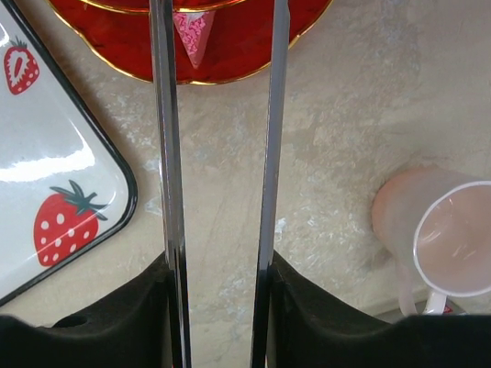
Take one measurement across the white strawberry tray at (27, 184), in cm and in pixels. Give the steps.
Actual span ≈ 22.4 cm
Opposite edges: (29, 27), (29, 285)
Apparent span = 285 - 27 = 258 px
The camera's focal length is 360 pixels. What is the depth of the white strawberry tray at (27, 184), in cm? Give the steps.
Distance from the camera = focal length * actual span / apparent span = 360 * 22.4 / 258 = 31.3 cm
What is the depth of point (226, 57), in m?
0.291
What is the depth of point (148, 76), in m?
0.270
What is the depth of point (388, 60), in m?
0.305
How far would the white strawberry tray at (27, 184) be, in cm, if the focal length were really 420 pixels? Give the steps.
Distance from the camera = focal length * actual span / apparent span = 420 * 22.4 / 258 = 36.5 cm
